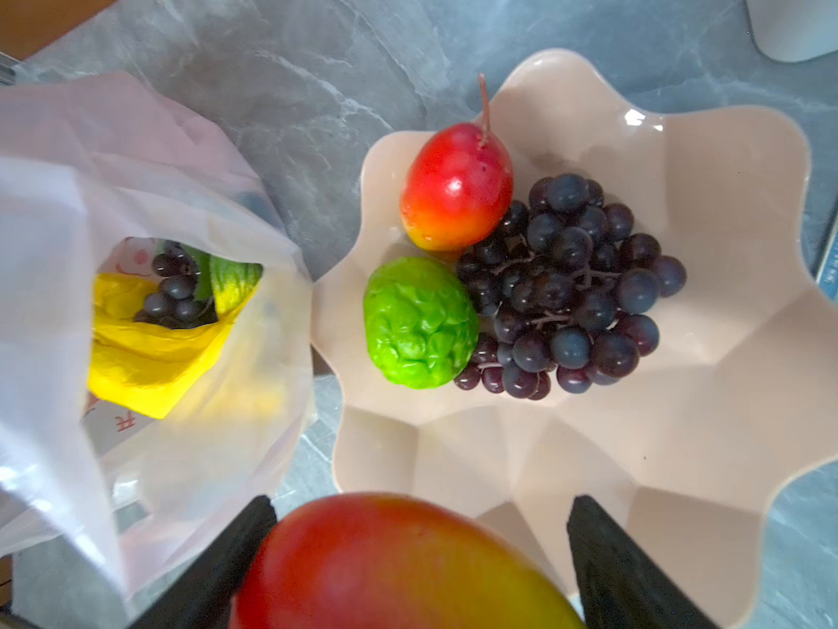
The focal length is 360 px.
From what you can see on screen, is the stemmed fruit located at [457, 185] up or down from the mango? up
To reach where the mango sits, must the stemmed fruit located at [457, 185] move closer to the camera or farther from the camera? closer
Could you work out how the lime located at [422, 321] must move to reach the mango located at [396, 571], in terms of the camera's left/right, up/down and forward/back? left by 0.2 cm, then down by 4.0 cm, then back by 11.0 cm
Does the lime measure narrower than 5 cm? no
